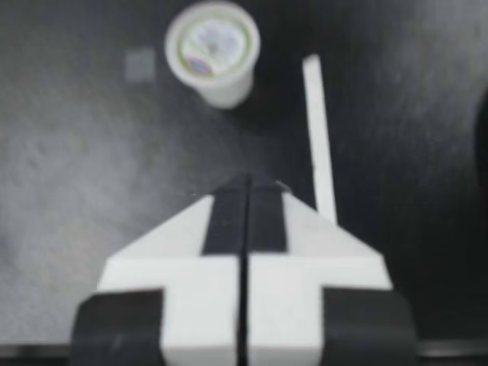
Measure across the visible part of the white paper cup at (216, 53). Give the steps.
True span ≈ 5.2 cm
Edge pixels: (165, 43), (256, 61)
Span in the image = √((256 − 165)² + (61 − 43)²) = 93 px
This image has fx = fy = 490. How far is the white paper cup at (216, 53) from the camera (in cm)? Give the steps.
Distance = focal length × true span ÷ span in the image = 490 × 5.2 ÷ 93 = 27.4 cm
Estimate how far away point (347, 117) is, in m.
0.28
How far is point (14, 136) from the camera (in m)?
0.31
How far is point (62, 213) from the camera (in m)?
0.29
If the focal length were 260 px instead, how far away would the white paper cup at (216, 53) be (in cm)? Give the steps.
Distance = focal length × true span ÷ span in the image = 260 × 5.2 ÷ 93 = 14.5 cm
